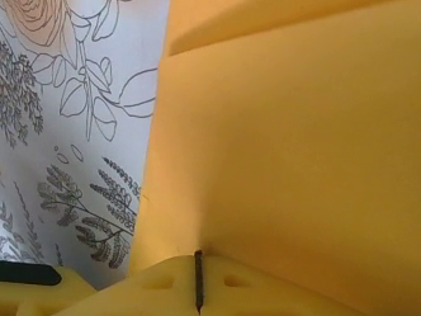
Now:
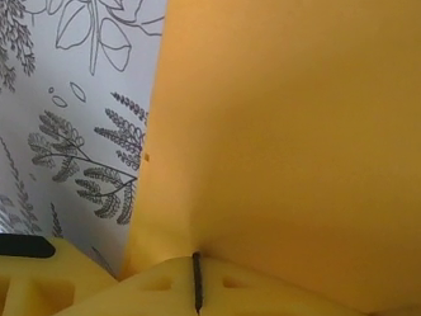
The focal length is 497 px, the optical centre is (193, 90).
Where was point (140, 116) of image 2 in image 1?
[124, 178]
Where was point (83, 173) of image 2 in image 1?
[81, 220]
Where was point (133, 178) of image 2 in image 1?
[121, 228]
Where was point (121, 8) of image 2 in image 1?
[108, 91]
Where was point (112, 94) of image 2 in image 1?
[103, 158]
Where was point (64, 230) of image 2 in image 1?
[66, 268]
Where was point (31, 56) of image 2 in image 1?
[40, 118]
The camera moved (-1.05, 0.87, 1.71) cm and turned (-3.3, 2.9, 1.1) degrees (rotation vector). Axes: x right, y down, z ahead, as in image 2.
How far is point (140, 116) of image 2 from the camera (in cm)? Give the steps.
In image 1: (124, 178)
Lens distortion: small
Without the rotation = (124, 178) rotated by (3.3, -2.9, -1.1) degrees = (100, 151)
Parallax in x = 100 − 140 = -40 px
Pixels from centre = 100 − 193 = -93 px
Depth = (focal length × move right − pixels from centre × move ahead) ÷ parallax = (497 × (-1.05) − (-93) × 1.71) ÷ (-40) = (-521.85 − (-159.03)) ÷ (-40) = -362.82 ÷ (-40) = 9.1 cm
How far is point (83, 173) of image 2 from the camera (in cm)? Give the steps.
In image 1: (81, 220)
Lens distortion: small
Without the rotation = (81, 220) rotated by (3.3, -2.9, -1.1) degrees = (58, 194)
Parallax in x = 58 − 83 = -25 px
Pixels from centre = 58 − 193 = -135 px
Depth = (focal length × move right − pixels from centre × move ahead) ÷ parallax = (497 × (-1.05) − (-135) × 1.71) ÷ (-25) = (-521.85 − (-230.85)) ÷ (-25) = -291 ÷ (-25) = 11.6 cm
